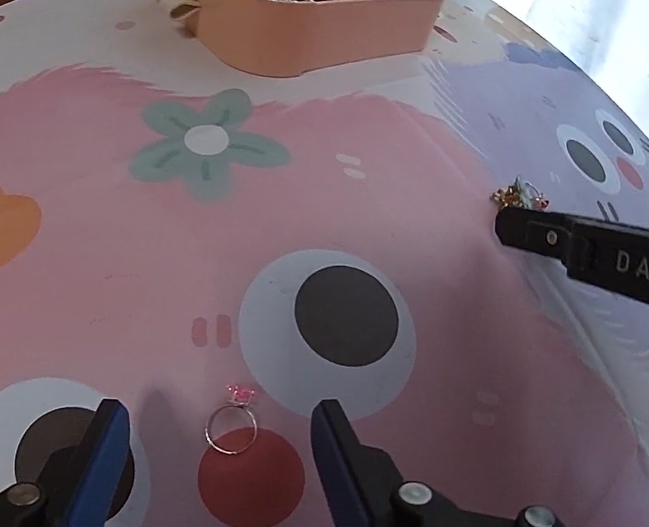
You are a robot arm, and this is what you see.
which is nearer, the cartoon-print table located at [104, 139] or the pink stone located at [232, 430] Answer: the pink stone
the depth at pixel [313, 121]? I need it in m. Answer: ~0.225 m
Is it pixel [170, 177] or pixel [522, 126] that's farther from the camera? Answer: pixel [522, 126]
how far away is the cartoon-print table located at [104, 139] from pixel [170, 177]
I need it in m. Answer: ~0.043 m
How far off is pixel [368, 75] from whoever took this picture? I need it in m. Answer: ~0.263 m
